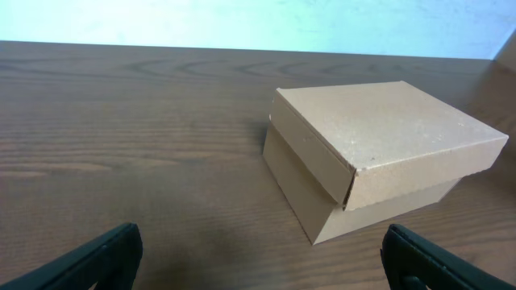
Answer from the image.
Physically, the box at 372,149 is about 21.7 cm in length.
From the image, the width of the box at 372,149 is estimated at 15.4 cm.
